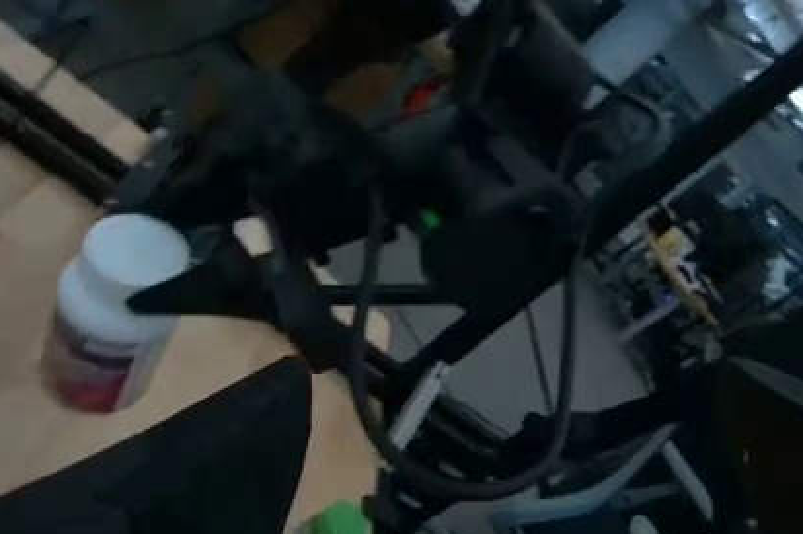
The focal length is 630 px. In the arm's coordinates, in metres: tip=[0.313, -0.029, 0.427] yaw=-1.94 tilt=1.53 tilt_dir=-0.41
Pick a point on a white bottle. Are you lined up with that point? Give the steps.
White bottle: at (104, 342)
Going straight down, the gripper lands: below the picture
Offset right in the picture ≈ -0.069 m
Offset up in the picture ≈ 0.197 m
Picture right, in the arm's axes = (cos(yaw), sin(yaw)) = (cos(-1.94), sin(-1.94)) = (-0.361, -0.933)
Picture up, in the arm's axes = (-sin(yaw), cos(yaw)) = (0.933, -0.361)
Move = offset right * picture right + offset up * picture up = -0.069 * (-0.361, -0.933) + 0.197 * (0.933, -0.361) = (0.209, -0.007) m
Target = tip + move = (0.313, -0.029) + (0.209, -0.007) = (0.522, -0.036) m
Length of the move = sqrt(0.209^2 + (-0.007)^2) = 0.209 m
Lined up (within 0.02 m)? 0.209 >= 0.02, so no
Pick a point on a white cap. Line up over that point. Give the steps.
White cap: at (135, 252)
Going straight down, the gripper lands: below the picture
Offset right in the picture ≈ -0.089 m
Offset up in the picture ≈ 0.218 m
Picture right, in the arm's axes = (cos(yaw), sin(yaw)) = (cos(-1.94), sin(-1.94)) = (-0.361, -0.933)
Picture up, in the arm's axes = (-sin(yaw), cos(yaw)) = (0.933, -0.361)
Move = offset right * picture right + offset up * picture up = -0.089 * (-0.361, -0.933) + 0.218 * (0.933, -0.361) = (0.236, 0.004) m
Target = tip + move = (0.313, -0.029) + (0.236, 0.004) = (0.549, -0.025) m
Length of the move = sqrt(0.236^2 + 0.004^2) = 0.236 m
Already lined up (within 0.02 m)? 0.236 >= 0.02, so no
